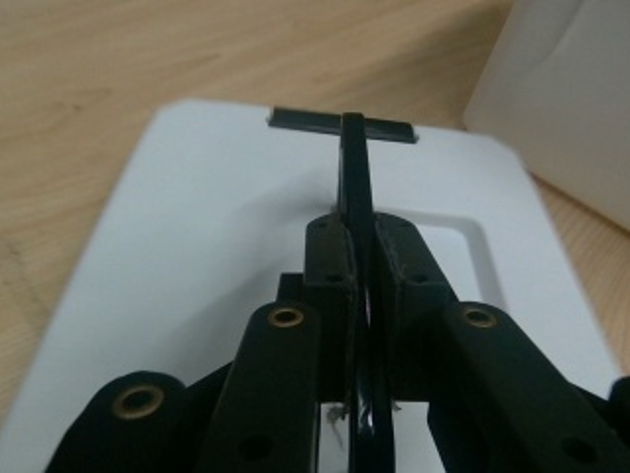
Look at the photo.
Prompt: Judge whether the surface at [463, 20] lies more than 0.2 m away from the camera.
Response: Yep.

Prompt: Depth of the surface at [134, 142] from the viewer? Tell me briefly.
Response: Its depth is about 0.219 m.

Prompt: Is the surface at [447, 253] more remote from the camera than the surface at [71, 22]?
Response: Nope.

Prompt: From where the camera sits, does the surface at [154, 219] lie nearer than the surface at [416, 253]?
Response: Nope.

